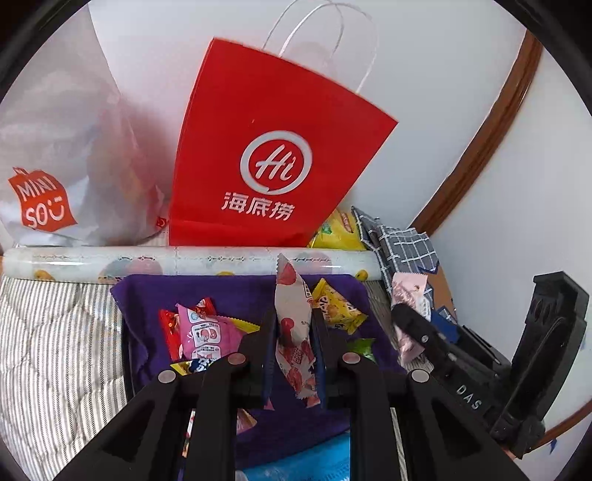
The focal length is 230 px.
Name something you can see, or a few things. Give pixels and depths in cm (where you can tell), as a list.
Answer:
- rolled printed sheet (185, 261): 24.1 cm
- purple cloth (229, 292): 26.9 cm
- pink packet (205, 333): 17.8 cm
- white plastic shopping bag (63, 178)
- red paper bag (266, 159): 23.8 cm

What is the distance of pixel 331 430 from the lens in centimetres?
18.6

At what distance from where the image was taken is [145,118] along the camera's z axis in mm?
233

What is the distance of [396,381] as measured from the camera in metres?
0.07

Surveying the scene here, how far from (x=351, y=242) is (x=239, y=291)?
25.6 centimetres

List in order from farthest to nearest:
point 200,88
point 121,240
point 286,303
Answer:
point 121,240 → point 200,88 → point 286,303

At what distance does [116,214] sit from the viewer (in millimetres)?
197

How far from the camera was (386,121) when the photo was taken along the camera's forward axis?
8.63 inches

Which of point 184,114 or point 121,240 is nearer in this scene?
point 121,240

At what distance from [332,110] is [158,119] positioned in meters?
0.24

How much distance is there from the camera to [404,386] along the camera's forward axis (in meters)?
0.07

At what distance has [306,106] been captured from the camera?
196 mm

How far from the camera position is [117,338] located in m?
0.18

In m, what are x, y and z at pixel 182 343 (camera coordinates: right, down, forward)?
(-0.097, 0.076, 0.175)

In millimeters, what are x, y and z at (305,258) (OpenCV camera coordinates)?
(19, 2, 332)

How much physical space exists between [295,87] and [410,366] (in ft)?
1.45

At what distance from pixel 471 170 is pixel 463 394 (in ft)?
2.21

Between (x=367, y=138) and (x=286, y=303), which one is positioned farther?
(x=367, y=138)
